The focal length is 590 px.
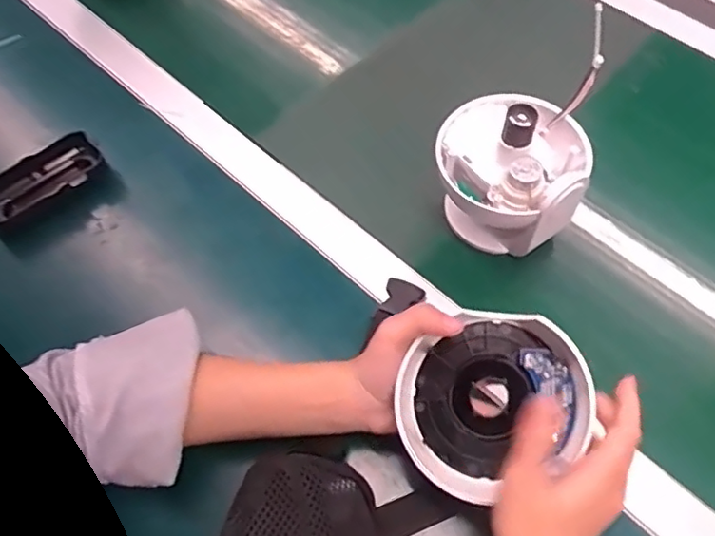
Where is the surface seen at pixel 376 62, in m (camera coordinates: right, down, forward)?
(0.023, -0.250, 0.723)

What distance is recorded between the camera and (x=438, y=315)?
353mm

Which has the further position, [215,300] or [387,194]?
[387,194]

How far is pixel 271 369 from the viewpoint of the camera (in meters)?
0.39

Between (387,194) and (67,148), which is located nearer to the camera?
(67,148)

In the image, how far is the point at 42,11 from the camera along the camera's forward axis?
0.73 metres

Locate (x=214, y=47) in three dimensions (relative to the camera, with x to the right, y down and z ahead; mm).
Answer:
(-187, -289, 783)

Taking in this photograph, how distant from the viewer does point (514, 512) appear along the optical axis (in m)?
0.32

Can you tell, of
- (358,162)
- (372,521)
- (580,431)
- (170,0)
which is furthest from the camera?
(358,162)

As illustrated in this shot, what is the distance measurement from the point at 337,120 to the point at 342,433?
1.563 feet

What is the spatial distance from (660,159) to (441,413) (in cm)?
40.3

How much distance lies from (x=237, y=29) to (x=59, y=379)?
0.55m

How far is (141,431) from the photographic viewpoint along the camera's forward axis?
36.6 centimetres

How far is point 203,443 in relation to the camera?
15.86 inches

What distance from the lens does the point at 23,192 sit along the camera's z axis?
0.54 m

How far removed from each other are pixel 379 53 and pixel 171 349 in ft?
1.55

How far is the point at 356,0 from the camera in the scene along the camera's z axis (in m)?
1.01

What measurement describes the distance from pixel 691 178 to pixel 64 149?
0.63m

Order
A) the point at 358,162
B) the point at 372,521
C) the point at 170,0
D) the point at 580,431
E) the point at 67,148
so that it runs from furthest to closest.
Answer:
the point at 358,162 → the point at 170,0 → the point at 67,148 → the point at 372,521 → the point at 580,431

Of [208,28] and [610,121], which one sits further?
[208,28]

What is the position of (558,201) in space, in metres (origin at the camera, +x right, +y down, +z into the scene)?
(0.146, -0.048, 0.424)

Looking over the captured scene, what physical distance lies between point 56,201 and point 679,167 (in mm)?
612

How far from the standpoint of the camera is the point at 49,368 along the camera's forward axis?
1.232 feet
